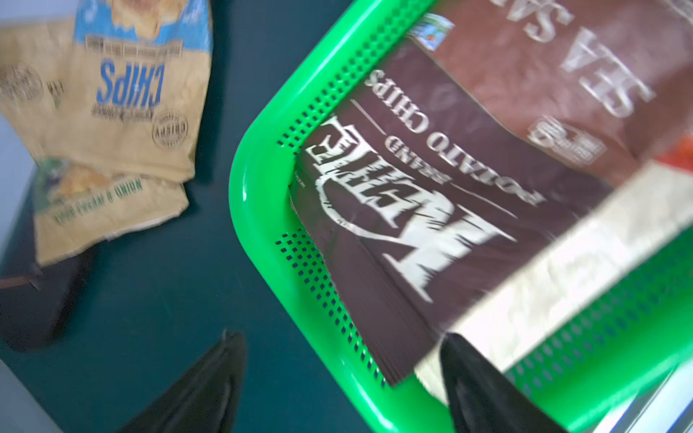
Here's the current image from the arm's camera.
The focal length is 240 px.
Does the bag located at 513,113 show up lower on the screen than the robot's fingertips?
no
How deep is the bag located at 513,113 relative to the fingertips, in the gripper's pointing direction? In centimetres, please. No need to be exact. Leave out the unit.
9
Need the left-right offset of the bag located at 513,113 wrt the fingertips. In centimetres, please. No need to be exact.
right 10
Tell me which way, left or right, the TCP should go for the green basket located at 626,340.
right
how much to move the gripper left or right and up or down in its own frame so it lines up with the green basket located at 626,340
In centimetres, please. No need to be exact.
right 16 / down 3
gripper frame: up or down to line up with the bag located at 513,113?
up
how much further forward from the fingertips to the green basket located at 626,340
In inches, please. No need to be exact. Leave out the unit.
1
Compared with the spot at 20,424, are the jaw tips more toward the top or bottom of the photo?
top
